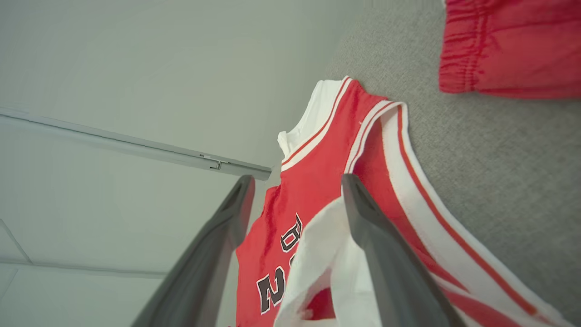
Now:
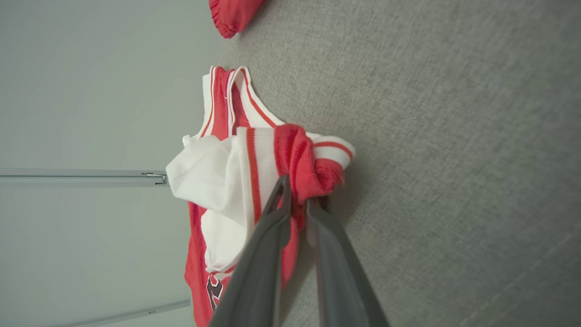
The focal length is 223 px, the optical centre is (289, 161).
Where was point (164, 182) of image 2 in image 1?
[218, 168]
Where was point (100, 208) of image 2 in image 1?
[152, 179]
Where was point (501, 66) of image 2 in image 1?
out of view
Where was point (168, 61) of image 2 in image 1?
[257, 46]
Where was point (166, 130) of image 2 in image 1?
[235, 117]
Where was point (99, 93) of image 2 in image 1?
[179, 67]
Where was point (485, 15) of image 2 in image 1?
out of view
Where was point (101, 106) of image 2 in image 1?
[178, 81]
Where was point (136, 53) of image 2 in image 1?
[227, 31]
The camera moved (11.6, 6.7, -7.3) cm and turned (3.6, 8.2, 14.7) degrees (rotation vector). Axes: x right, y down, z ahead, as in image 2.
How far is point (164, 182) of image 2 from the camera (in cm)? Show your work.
Match in image 1: (218, 168)
Lens distortion: small
With the camera's turn undone = (218, 168) rotated by (-3.6, -8.2, -14.7) degrees = (187, 206)
Parallax in y = 206 - 182 = 24 px
Pixels from centre = 206 - 161 = 45 px
Depth = (focal length · move down - pixels from centre · move ahead) / parallax = (223 · 6.7 - 45 · (-7.3)) / 24 = (1494.1 - (-328.5)) / 24 = 1822.6 / 24 = 75.9 cm
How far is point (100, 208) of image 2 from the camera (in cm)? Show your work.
Match in image 1: (152, 179)
Lens distortion: too large to triangulate
Depth ≈ 70.6 cm
